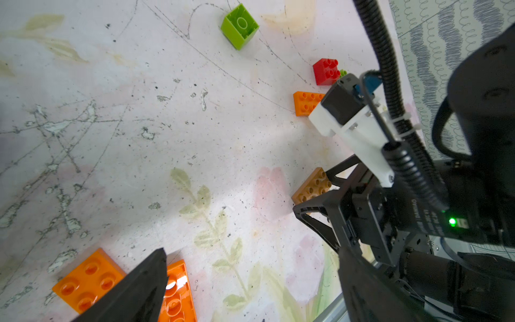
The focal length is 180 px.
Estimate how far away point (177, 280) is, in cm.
16.3
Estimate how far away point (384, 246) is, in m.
0.147
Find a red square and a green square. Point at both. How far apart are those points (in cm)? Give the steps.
Red square: at (325, 71), depth: about 27.5 cm
Green square: at (240, 26), depth: about 21.0 cm
Gap across the image: about 12.6 cm
Depth gap = 27.5 - 21.0 = 6.5 cm
Straight-line distance = sqrt(gap across the image^2 + depth gap^2) = sqrt(12.6^2 + 6.5^2) = 14.2 cm
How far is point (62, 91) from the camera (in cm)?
14.9
